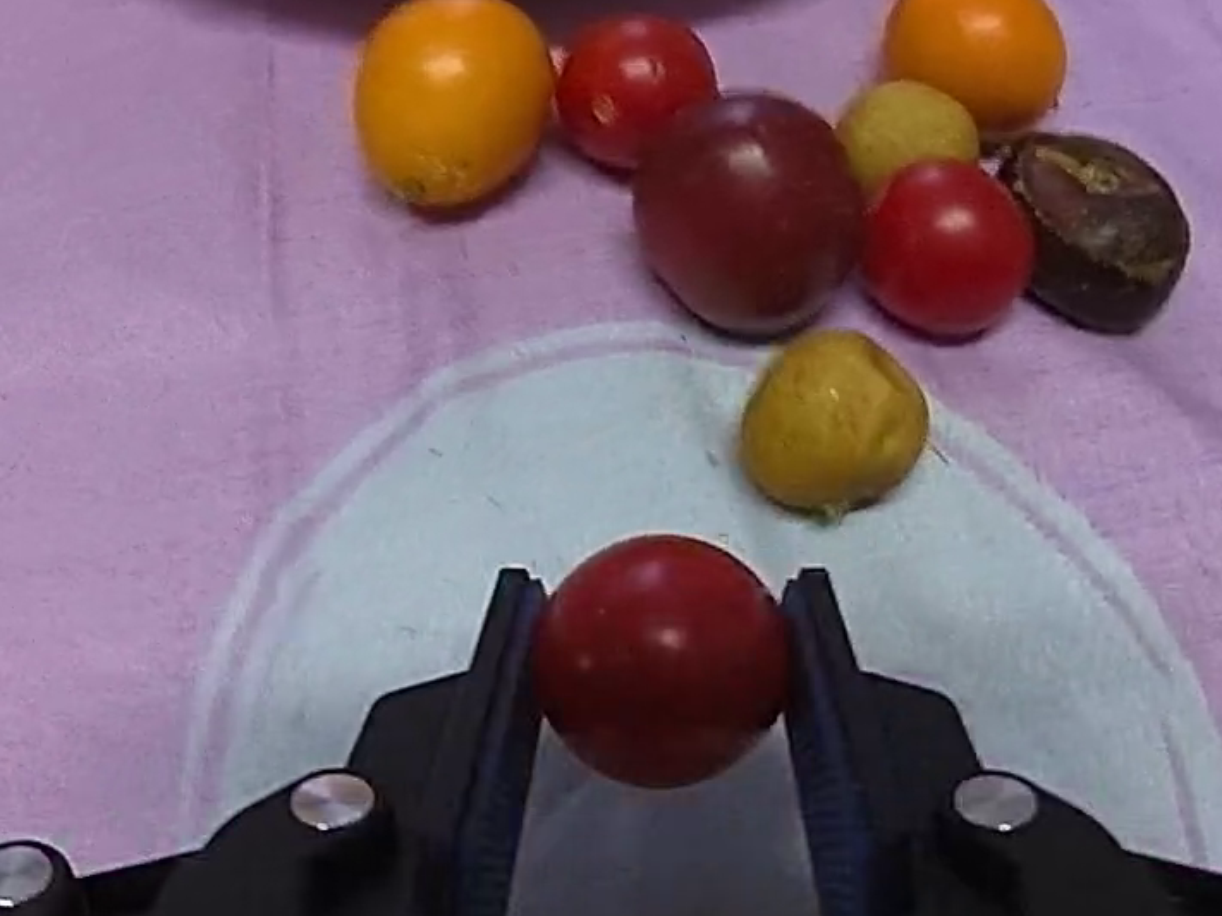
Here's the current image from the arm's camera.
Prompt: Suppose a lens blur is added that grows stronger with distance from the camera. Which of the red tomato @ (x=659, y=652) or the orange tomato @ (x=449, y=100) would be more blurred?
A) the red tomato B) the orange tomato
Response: B

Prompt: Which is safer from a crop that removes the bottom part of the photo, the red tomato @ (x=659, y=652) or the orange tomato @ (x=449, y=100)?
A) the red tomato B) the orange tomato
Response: B

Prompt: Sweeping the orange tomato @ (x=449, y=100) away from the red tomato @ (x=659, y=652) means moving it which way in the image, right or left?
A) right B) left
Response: B

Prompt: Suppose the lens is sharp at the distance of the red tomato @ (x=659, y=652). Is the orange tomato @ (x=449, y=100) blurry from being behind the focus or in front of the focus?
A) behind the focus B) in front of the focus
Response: A

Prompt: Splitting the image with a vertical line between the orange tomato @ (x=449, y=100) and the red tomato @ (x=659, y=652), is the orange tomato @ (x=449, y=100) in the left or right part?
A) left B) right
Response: A

